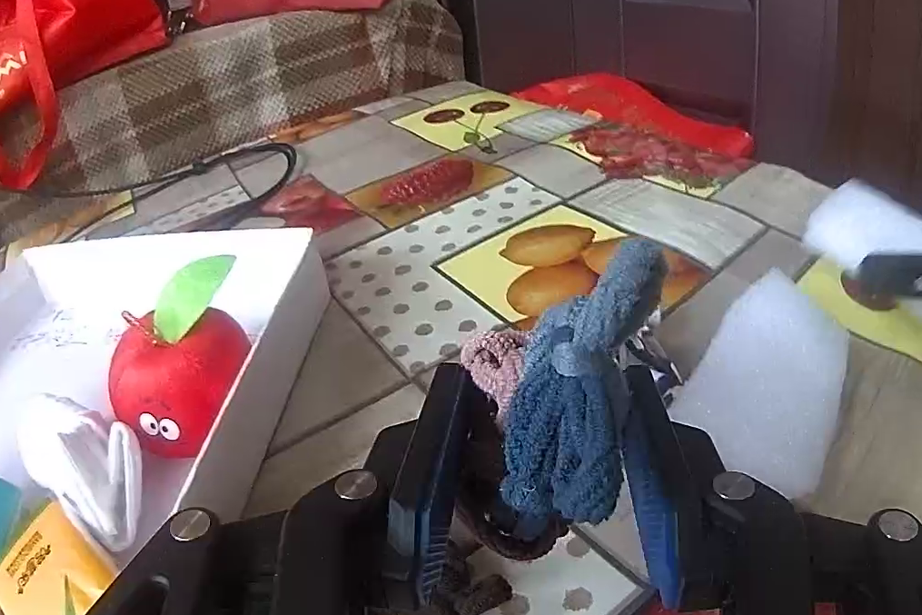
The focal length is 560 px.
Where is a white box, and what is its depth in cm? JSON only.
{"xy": [64, 325], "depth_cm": 25.6}
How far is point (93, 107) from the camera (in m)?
0.473
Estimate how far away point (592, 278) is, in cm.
28.6
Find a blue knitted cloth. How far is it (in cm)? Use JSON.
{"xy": [570, 402], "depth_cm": 9.0}
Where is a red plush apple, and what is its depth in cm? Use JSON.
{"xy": [175, 366], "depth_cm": 17.1}
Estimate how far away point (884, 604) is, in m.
0.051
